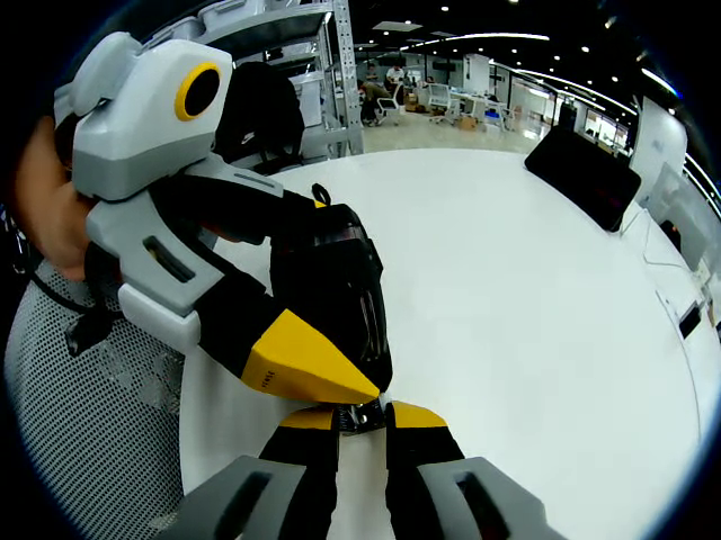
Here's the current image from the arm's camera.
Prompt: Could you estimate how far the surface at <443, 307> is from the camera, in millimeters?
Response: 167 millimeters

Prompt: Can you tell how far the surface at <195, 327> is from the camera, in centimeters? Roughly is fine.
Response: 6 centimeters

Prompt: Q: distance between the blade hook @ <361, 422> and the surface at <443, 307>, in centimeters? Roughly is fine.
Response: 10 centimeters

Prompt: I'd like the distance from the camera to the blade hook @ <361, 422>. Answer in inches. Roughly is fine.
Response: 4 inches

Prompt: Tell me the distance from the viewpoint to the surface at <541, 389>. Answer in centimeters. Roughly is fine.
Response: 12 centimeters

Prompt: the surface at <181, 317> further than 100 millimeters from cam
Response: No

